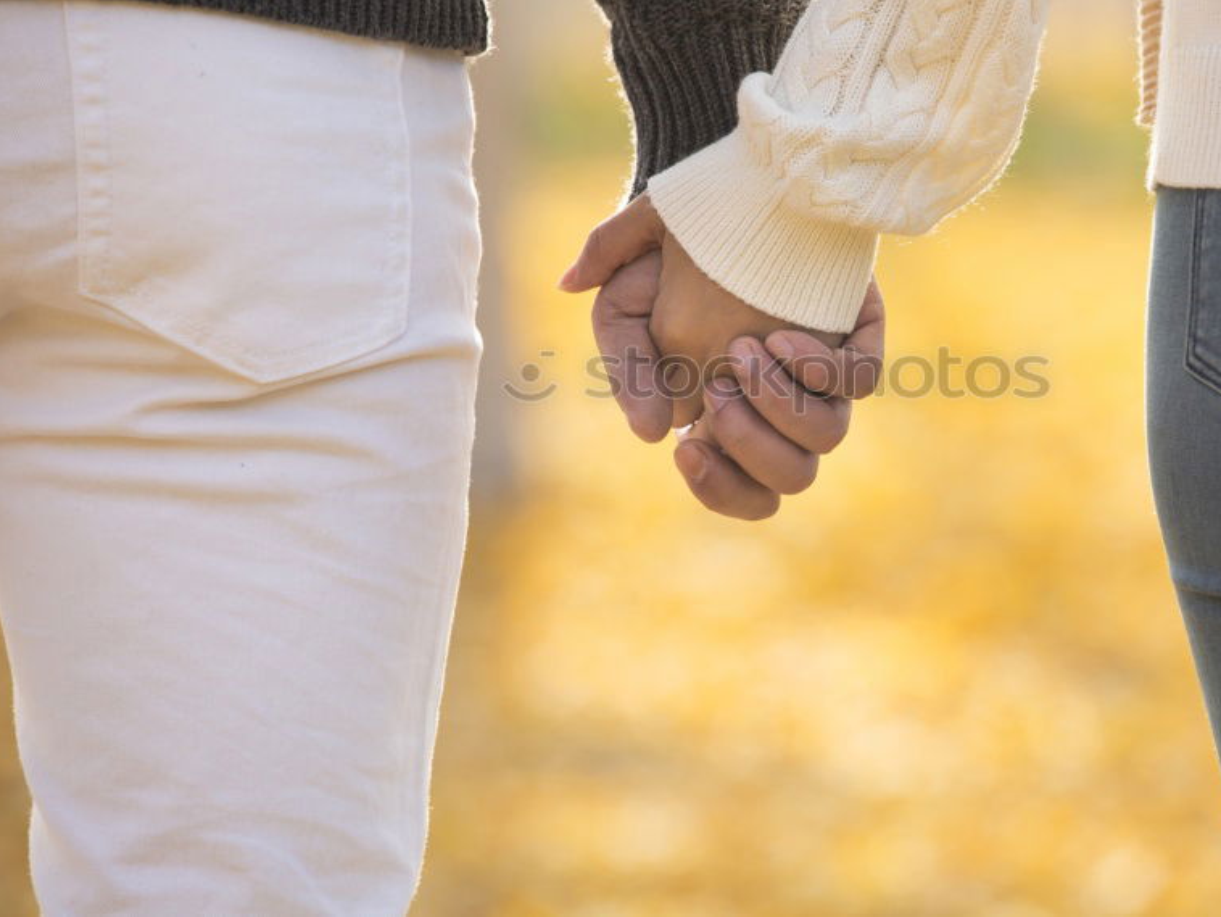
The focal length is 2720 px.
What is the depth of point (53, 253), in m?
1.027
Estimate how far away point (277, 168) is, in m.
1.045
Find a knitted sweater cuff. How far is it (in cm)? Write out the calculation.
Position in the image: (764, 237)
Opposite edges: (667, 168), (859, 307)
Span in pixels = √((859 − 667)² + (307 − 168)²) = 237 px
Physical span ≈ 10.8 cm
Distance = focal length × physical span / span in pixels = 2720 × 10.8 / 237 = 123.9 cm
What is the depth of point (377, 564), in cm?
107.7
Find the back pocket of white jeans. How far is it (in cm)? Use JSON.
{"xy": [240, 184], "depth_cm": 103.9}
